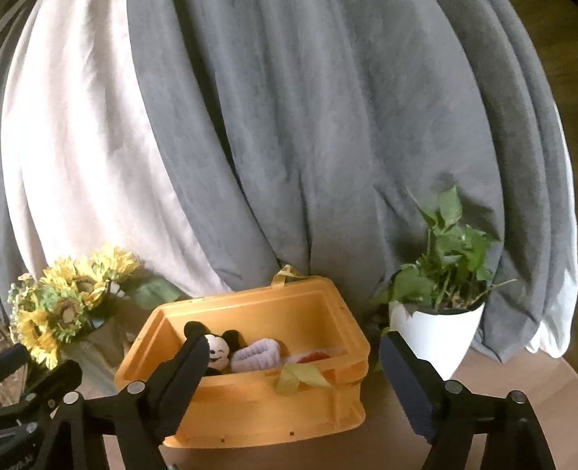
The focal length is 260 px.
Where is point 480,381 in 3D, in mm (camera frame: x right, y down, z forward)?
(298, 215, 260)

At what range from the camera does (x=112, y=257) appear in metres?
0.323

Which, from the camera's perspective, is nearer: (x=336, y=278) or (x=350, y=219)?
(x=350, y=219)

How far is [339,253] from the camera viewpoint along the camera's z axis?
36.5cm

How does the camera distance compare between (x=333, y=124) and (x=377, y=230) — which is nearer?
(x=333, y=124)

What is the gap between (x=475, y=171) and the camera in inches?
10.74

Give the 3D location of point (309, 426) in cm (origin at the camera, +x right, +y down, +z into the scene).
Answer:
(2.5, 23.8, 25.4)

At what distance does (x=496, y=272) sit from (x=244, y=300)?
41.8 centimetres

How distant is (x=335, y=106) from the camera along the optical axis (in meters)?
0.282

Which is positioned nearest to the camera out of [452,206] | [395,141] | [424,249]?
[452,206]

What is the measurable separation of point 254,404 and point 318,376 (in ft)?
0.300

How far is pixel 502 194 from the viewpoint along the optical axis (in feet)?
0.891

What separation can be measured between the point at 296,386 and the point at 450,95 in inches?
15.32

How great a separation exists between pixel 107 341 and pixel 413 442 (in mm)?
460

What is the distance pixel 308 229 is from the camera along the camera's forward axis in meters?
0.402

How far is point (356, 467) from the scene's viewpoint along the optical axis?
19.5 centimetres

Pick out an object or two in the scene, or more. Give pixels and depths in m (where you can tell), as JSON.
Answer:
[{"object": "lilac fuzzy band", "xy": [259, 354]}, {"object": "black-and-white mouse plush", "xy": [218, 350], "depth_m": 0.326}, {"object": "white potted plant", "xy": [439, 327], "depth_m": 0.236}, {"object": "orange bin", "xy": [249, 414], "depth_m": 0.233}]

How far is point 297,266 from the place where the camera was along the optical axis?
1.385ft
